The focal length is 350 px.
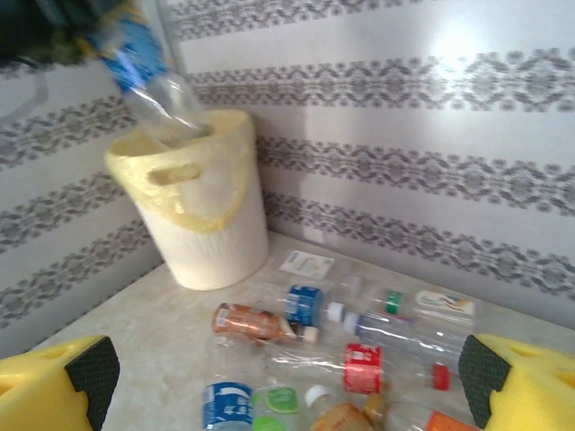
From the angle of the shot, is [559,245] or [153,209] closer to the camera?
[559,245]

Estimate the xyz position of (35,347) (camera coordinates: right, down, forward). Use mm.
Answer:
(-478, 244, 662)

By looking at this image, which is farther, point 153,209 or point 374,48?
point 153,209

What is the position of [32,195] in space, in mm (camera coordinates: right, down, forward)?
(-474, -45, 650)

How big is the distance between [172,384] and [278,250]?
1.147ft

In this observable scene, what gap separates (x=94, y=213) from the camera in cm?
74.3

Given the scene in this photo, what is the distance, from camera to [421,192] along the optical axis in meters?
0.574

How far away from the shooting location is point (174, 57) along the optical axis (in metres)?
0.779

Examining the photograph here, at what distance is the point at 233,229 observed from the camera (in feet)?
2.136

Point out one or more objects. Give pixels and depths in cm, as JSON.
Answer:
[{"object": "patterned wall", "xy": [404, 135], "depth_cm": 54.4}, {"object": "round cream-white plastic bin", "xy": [210, 225], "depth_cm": 61.7}]

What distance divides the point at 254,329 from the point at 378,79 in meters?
0.422

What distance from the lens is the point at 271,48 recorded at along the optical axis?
623mm

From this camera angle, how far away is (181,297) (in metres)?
0.707

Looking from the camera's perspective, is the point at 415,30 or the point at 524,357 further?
the point at 415,30

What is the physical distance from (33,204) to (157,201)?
275 mm

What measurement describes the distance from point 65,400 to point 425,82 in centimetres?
53.0

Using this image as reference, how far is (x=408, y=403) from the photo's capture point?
439mm

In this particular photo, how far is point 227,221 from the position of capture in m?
0.628
